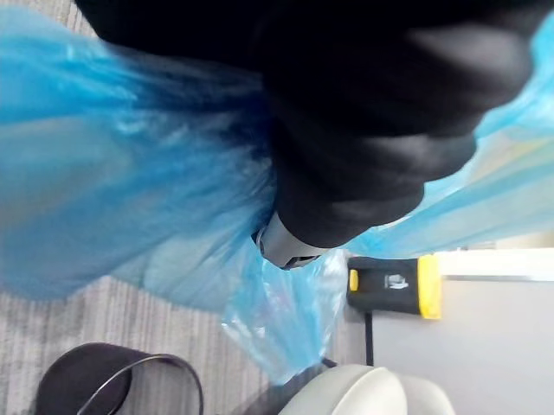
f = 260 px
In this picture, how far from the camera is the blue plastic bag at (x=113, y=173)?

11.1 centimetres.

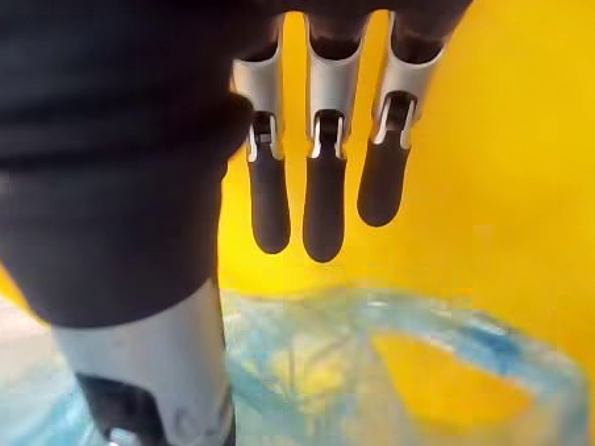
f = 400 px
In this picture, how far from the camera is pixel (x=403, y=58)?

10.4 centimetres.

